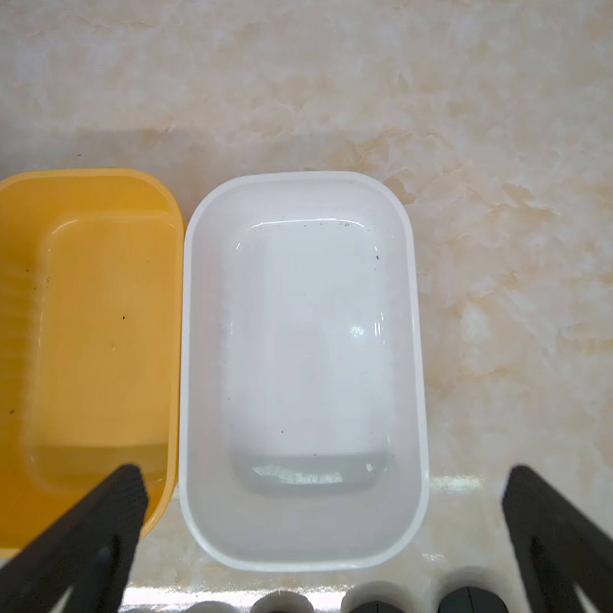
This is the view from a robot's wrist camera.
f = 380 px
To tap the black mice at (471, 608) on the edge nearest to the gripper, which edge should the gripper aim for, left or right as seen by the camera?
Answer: left
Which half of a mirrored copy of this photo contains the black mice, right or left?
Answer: left
